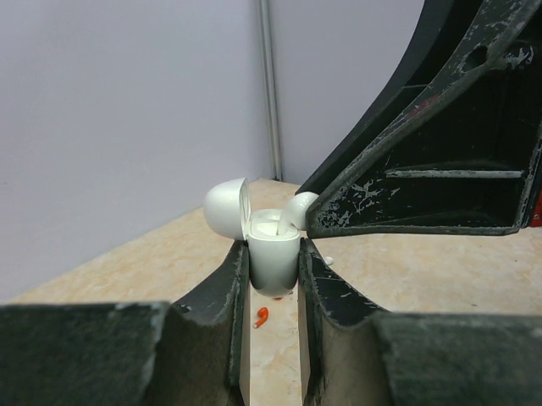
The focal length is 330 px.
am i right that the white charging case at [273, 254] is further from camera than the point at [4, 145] nope
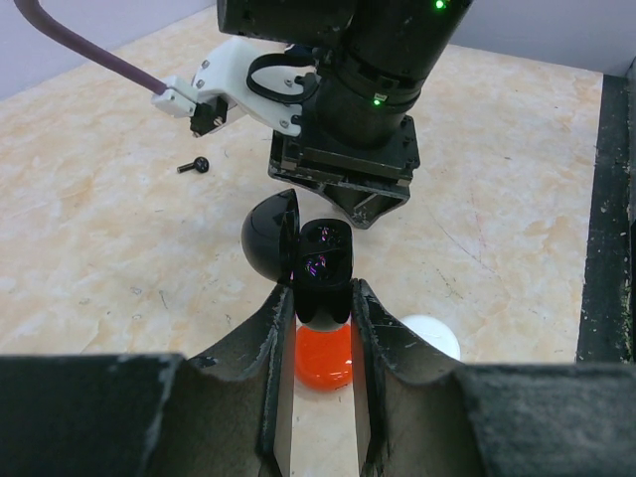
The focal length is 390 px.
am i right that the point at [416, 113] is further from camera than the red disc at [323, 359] yep
